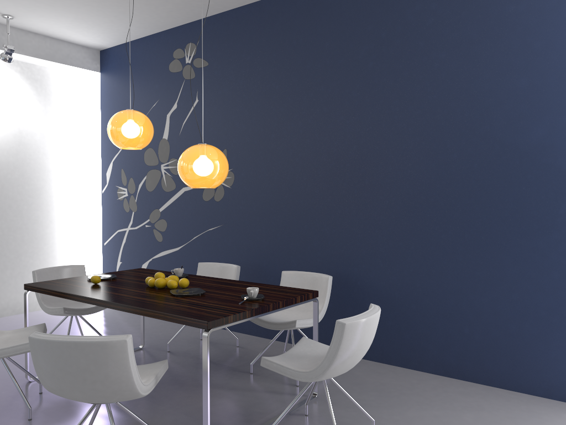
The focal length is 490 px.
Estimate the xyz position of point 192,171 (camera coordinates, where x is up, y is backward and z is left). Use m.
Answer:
(0.27, -3.29, 0.61)

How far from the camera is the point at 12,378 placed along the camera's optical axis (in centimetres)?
329

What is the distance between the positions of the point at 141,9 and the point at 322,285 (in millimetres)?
3550

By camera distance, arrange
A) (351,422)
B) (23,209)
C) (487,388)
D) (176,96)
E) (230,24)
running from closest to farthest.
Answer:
(351,422) → (487,388) → (230,24) → (176,96) → (23,209)

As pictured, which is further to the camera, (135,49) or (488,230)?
(135,49)

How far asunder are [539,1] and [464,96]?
810mm

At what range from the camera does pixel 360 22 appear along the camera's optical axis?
4.38 meters

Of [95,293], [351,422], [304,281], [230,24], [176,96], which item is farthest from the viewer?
[176,96]

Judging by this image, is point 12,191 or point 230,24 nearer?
point 230,24

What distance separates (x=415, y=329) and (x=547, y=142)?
179 cm

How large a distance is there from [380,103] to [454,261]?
4.87 feet

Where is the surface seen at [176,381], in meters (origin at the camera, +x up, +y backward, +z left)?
(-1.34, -3.92, 0.85)

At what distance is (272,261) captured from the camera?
198 inches

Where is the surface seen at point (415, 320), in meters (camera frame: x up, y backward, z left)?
(-0.91, -4.14, -1.12)

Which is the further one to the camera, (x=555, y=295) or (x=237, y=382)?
(x=237, y=382)

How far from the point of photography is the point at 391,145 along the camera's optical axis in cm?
424

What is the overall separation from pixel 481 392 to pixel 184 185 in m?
3.79

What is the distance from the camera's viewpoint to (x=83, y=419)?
2.53m

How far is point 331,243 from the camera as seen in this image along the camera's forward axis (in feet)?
15.1

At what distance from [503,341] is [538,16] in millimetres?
2403

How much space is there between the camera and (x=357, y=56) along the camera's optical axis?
4410mm

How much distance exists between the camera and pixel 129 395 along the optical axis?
7.97 feet

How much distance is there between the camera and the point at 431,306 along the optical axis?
13.3ft
